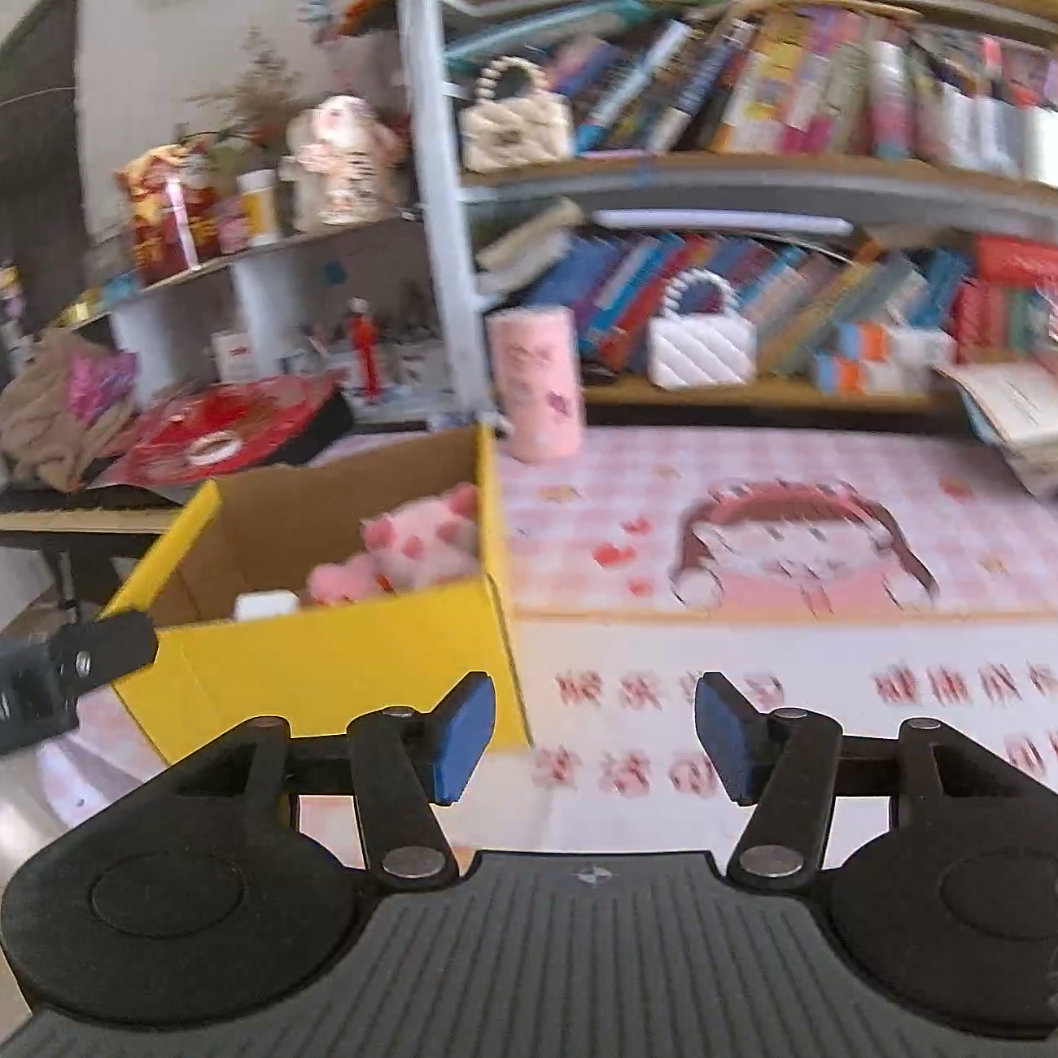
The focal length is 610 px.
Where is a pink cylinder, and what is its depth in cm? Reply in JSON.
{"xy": [533, 343], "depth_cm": 61.4}
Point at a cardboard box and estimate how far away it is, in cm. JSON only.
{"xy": [253, 531], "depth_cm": 45.9}
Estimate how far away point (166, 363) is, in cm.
105.0
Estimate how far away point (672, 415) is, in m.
0.773
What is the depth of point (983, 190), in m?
0.527
